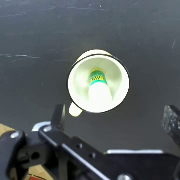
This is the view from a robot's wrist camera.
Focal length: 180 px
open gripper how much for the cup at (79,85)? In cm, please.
9

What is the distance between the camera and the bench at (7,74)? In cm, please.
37

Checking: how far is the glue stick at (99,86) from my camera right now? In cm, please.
26

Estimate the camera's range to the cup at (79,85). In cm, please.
30

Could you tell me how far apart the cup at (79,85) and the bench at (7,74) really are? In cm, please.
16

